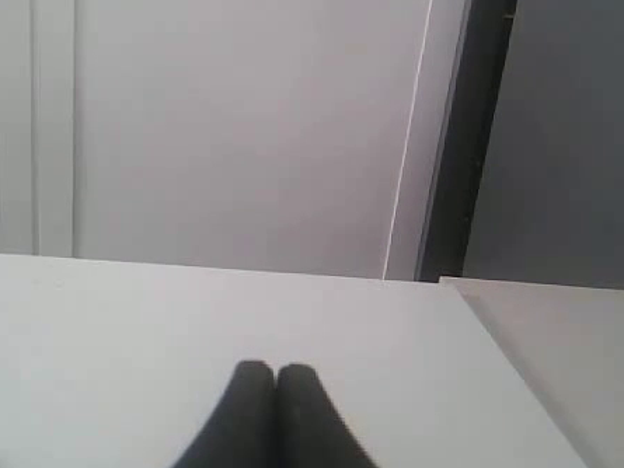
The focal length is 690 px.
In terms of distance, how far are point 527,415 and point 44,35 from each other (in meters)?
0.865

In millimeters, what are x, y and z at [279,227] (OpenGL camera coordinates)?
(-56, 11, -1196)

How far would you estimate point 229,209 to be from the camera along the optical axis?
1171 mm

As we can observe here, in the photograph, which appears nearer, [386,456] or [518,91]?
[386,456]

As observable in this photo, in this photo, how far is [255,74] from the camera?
1095 mm

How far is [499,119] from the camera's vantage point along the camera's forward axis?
1096 millimetres

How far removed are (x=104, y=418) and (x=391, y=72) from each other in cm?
79.4

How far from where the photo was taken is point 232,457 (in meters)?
0.080

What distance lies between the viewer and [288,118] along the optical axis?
1128mm

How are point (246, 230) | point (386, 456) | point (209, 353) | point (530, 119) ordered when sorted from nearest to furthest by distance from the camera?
point (386, 456) → point (209, 353) → point (530, 119) → point (246, 230)

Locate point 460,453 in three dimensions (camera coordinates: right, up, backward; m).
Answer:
(0.104, -0.154, -0.496)

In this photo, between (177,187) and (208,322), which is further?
(177,187)

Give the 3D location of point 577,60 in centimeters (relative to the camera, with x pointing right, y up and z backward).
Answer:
(35.9, 23.6, -96.4)

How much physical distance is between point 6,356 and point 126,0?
0.647m

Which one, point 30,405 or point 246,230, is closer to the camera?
point 30,405

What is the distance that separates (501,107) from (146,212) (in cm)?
59.8

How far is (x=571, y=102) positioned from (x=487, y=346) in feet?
1.545

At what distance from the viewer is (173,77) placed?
42.46 inches

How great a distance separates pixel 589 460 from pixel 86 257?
887mm

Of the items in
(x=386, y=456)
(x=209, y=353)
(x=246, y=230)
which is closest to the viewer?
(x=386, y=456)

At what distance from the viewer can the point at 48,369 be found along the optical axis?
21.78 inches

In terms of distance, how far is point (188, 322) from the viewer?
664 mm

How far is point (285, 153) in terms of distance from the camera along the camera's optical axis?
1148 millimetres
